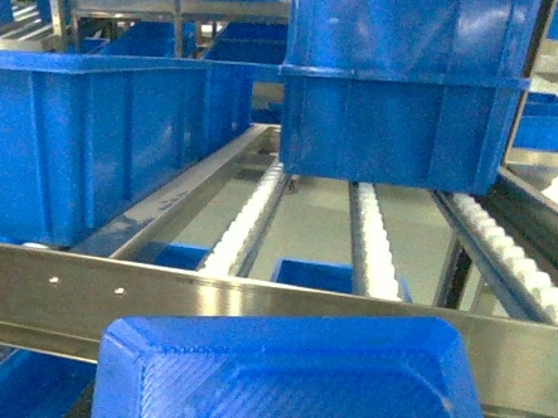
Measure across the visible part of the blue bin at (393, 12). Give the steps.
True size ≈ 32.6 cm
Edge pixels: (291, 12), (537, 12)
Apparent size = 537 − 291 = 246 px
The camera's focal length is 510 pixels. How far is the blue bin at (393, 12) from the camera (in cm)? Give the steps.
Distance = focal length × true size / apparent size = 510 × 32.6 / 246 = 67.6 cm
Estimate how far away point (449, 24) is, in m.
0.695
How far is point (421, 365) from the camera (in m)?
0.064
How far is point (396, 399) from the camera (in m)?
0.063
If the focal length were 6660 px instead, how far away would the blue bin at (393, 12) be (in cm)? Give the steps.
Distance = focal length × true size / apparent size = 6660 × 32.6 / 246 = 882.6 cm
